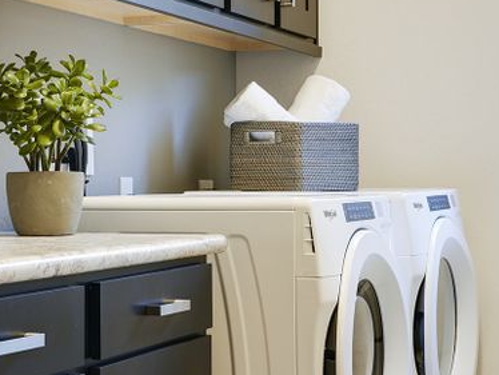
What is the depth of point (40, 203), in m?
2.322
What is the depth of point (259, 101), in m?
3.322
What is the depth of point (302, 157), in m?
3.266
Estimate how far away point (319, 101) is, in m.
3.521
